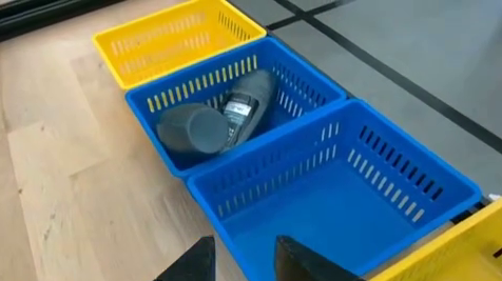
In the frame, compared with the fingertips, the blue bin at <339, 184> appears higher.
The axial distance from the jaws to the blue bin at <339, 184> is 17.4 cm.
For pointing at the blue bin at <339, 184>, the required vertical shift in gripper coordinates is down.
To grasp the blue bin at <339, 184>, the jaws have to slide right.
